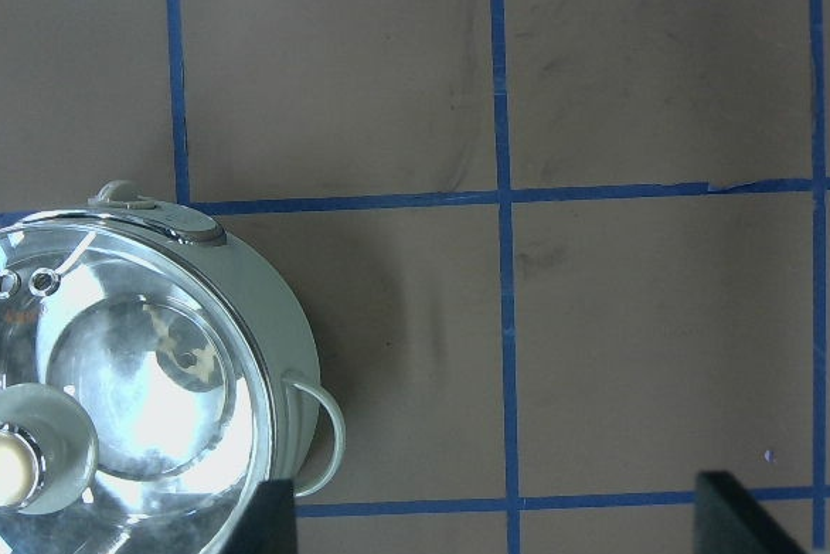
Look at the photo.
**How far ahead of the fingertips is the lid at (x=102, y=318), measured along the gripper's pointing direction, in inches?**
10 inches.

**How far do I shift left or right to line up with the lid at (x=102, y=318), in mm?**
Left: 230 millimeters.

